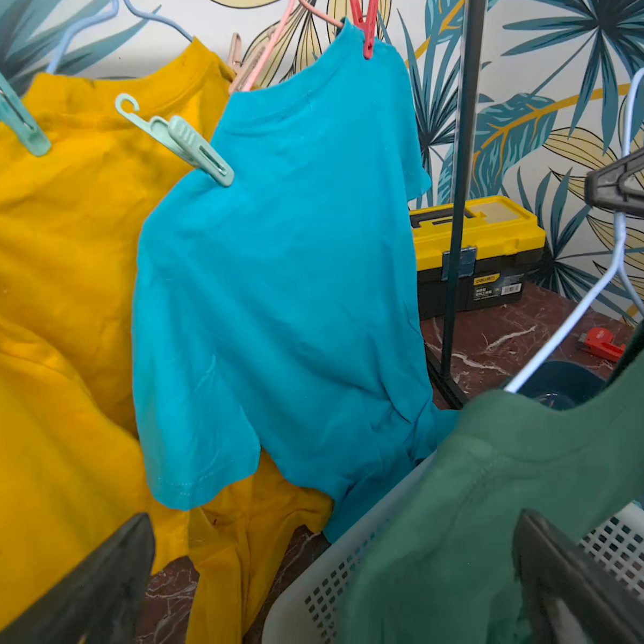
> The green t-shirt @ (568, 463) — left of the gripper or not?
No
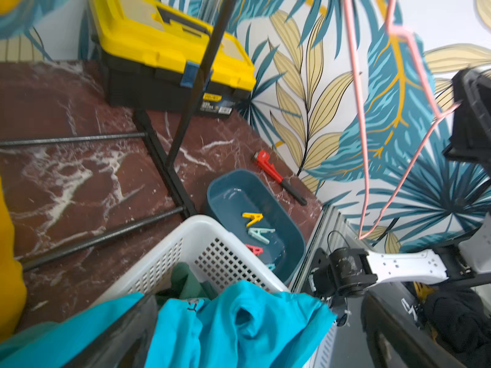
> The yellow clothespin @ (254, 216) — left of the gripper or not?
Yes
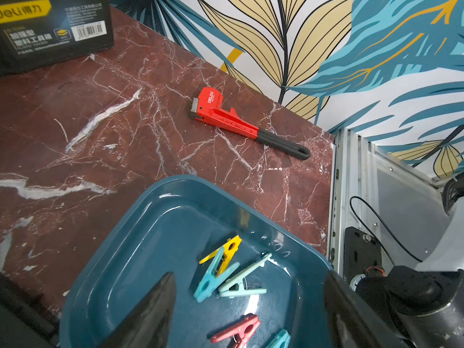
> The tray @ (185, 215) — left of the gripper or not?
Yes
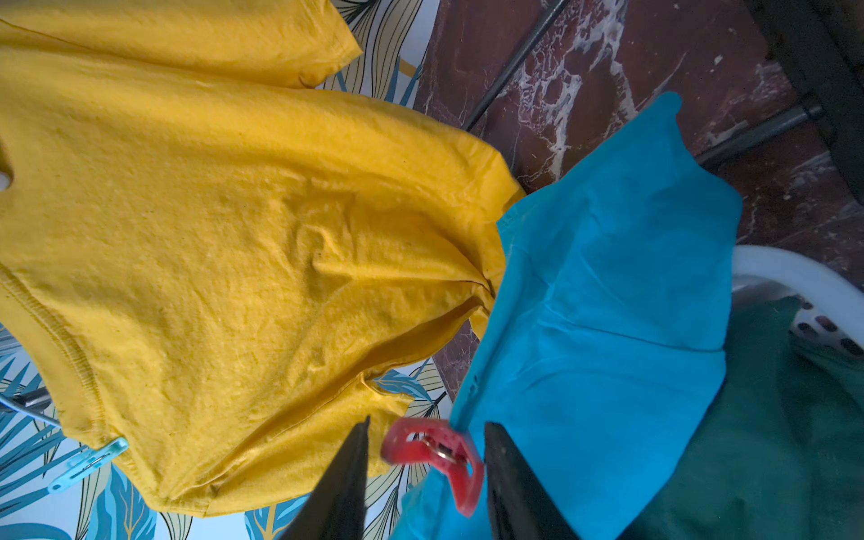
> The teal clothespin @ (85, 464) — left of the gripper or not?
Yes
